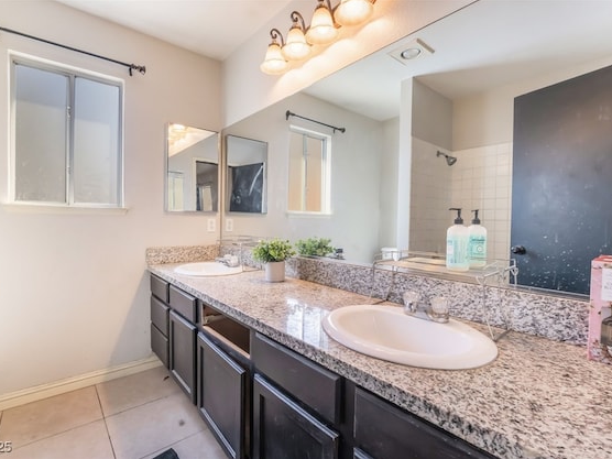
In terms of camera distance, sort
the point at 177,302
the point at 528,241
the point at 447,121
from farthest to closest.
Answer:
the point at 177,302
the point at 447,121
the point at 528,241

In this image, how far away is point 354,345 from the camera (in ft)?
2.58

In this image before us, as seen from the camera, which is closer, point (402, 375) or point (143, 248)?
point (402, 375)

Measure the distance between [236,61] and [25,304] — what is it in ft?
7.01

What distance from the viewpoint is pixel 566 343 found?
2.73 feet

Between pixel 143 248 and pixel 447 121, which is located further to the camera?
pixel 143 248

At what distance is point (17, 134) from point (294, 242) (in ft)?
5.75

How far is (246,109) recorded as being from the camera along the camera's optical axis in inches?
86.0

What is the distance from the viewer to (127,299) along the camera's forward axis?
210cm

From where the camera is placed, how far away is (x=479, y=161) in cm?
105

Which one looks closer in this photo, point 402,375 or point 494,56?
point 402,375

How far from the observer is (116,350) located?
2074mm

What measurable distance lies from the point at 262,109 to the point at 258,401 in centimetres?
174

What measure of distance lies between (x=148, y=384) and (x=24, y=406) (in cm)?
65

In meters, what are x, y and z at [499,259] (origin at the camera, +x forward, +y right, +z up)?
(1.03, 0.66, -0.10)

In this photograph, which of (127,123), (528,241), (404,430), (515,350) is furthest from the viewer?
(127,123)

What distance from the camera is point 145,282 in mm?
2168

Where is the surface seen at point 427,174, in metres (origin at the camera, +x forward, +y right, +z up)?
(1.22, 0.49, 0.22)

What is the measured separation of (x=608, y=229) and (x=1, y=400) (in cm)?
289

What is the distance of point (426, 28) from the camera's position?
1.16m

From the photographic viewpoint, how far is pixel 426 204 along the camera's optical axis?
1.22 meters

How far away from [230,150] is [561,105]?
2.06 metres

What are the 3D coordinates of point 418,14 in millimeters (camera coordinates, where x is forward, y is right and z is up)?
(1176, 440, 839)
